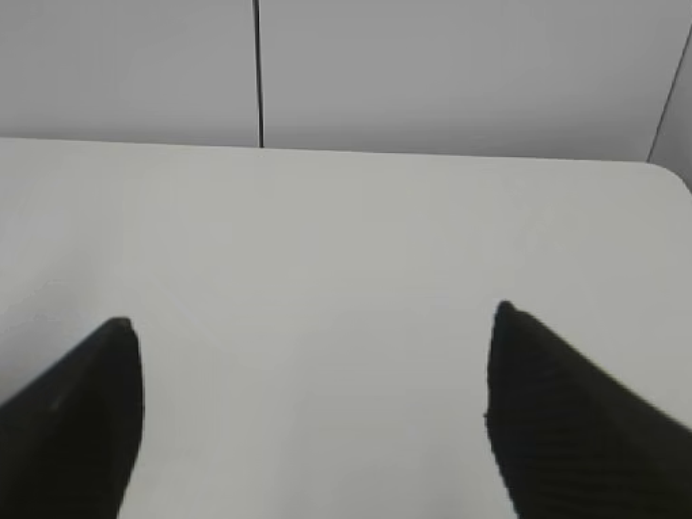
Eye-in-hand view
Question: how far apart the spot at column 190, row 240 and the spot at column 445, row 426
a. 364mm
b. 241mm
Answer: b

Question: What's the distance to the spot at column 687, row 302 from the camera position?
a. 1012mm
b. 478mm
Answer: b

Question: In three-dimensional space, how far apart are the spot at column 358, row 376 and the spot at column 535, row 240?
a. 199mm
b. 71mm
c. 119mm
d. 333mm
Answer: a

Question: What's the camera's distance to the spot at column 535, row 240?
a. 329mm
b. 527mm
Answer: b

Question: Please tell me the depth of the spot at column 116, row 167 as seen from the camera.
a. 587mm
b. 168mm
c. 314mm
Answer: a

